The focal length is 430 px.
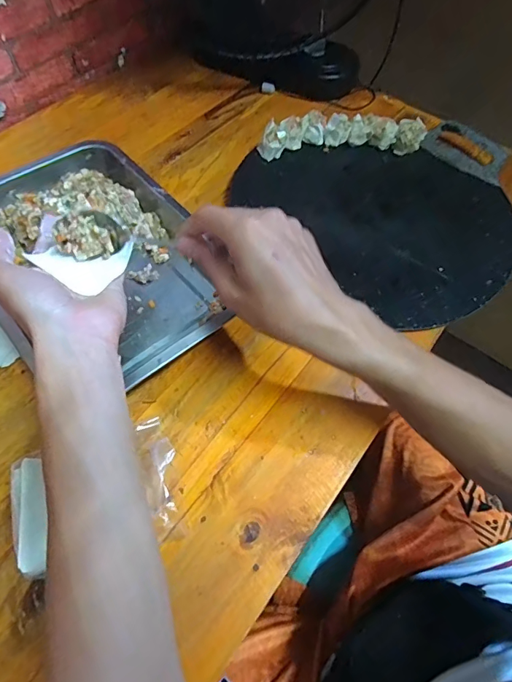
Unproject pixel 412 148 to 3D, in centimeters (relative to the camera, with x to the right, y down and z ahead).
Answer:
(20.7, -25.5, 56.3)

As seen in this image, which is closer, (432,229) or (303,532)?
(303,532)

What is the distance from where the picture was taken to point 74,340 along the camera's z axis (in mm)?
289

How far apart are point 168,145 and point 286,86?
234mm

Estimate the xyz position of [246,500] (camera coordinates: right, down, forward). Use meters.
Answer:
(-0.007, 0.129, 0.344)

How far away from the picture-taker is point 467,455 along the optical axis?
12.83 inches

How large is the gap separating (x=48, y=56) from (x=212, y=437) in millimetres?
558

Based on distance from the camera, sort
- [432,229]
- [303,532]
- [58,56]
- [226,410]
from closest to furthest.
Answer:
[303,532], [226,410], [432,229], [58,56]

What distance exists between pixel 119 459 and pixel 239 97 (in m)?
0.573

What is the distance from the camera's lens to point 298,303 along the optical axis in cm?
29.3

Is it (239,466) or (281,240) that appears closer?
(281,240)

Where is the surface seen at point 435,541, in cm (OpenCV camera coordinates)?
(21.1, 23.5, 49.9)

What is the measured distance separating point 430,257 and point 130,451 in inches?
15.20

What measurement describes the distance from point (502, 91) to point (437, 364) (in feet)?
1.978

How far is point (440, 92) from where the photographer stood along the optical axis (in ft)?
2.621

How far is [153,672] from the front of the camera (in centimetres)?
23.1

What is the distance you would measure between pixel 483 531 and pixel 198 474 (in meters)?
0.349

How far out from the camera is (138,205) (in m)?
0.475

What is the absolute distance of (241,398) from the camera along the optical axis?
0.392 metres

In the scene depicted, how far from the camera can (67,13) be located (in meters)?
0.553

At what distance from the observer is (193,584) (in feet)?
1.021

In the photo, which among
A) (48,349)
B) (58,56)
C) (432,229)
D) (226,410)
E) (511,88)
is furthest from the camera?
(511,88)

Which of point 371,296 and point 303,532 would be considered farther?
point 371,296
